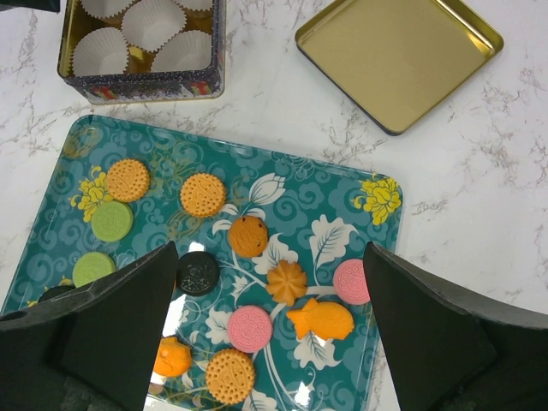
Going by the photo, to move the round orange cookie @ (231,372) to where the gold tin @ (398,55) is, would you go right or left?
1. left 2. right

2

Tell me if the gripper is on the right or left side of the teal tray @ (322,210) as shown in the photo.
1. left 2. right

1

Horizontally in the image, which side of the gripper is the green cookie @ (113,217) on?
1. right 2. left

2

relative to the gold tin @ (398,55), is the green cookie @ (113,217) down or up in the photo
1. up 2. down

2

